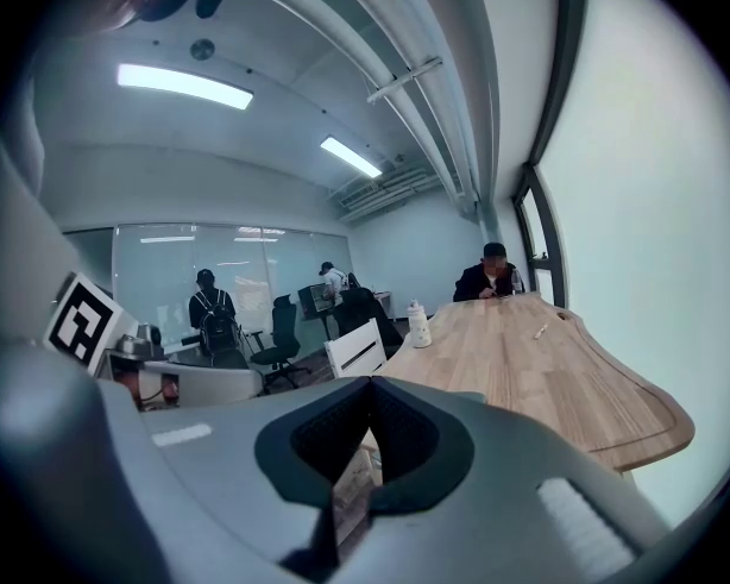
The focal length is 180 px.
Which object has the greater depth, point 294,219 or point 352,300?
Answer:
point 294,219
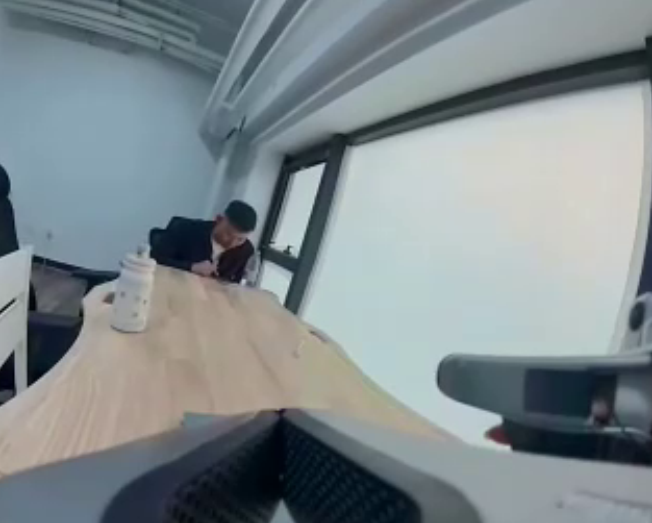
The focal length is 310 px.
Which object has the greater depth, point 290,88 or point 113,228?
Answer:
point 113,228
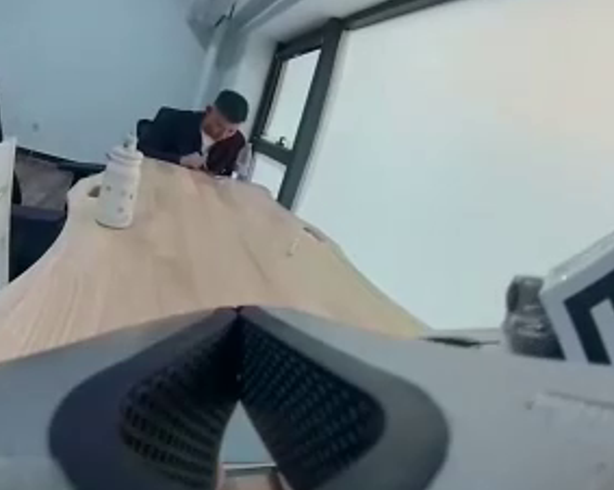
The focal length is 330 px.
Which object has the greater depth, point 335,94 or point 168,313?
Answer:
point 335,94
